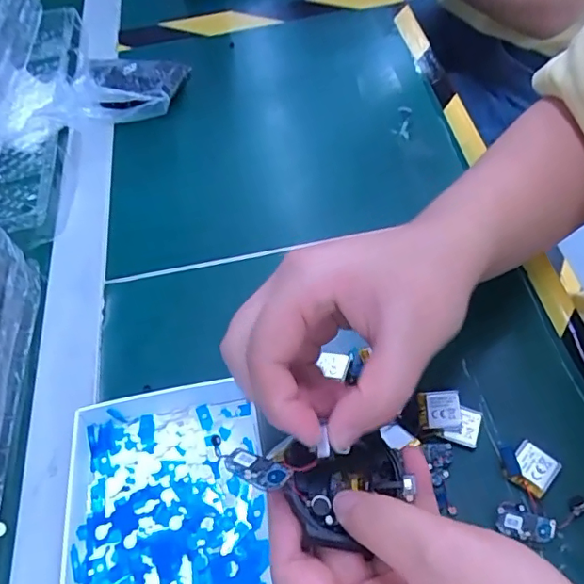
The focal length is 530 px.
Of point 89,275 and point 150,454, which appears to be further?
point 89,275

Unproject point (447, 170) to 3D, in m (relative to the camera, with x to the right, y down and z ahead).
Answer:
(0.188, -0.145, 0.625)

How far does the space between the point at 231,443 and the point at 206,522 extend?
1.70 inches

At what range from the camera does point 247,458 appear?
21.2cm

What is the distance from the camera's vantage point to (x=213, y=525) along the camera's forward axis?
27.3cm

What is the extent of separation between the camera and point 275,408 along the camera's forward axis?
8.03 inches

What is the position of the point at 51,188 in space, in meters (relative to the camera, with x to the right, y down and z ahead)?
(-0.185, -0.080, 0.418)

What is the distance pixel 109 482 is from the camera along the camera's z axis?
0.288m

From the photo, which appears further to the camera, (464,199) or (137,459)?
(137,459)

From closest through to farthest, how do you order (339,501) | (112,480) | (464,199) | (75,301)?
(339,501)
(464,199)
(112,480)
(75,301)

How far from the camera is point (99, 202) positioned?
417 mm

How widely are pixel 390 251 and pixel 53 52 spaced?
0.473 meters

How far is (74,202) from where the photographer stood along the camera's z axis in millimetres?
415

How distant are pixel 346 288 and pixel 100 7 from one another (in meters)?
0.530

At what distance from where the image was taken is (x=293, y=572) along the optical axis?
0.187 metres

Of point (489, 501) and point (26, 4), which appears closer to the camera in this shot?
point (489, 501)

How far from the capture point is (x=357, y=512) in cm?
19.2

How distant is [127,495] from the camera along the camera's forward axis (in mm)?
285

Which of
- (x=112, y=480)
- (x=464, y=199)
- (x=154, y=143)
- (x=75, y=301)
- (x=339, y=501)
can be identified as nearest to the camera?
(x=339, y=501)

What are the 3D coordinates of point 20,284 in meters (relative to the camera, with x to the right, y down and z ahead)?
(-0.180, -0.005, 0.360)

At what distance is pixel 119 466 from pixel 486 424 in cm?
20.4

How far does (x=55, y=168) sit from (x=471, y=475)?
1.225 ft

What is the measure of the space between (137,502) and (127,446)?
31 millimetres
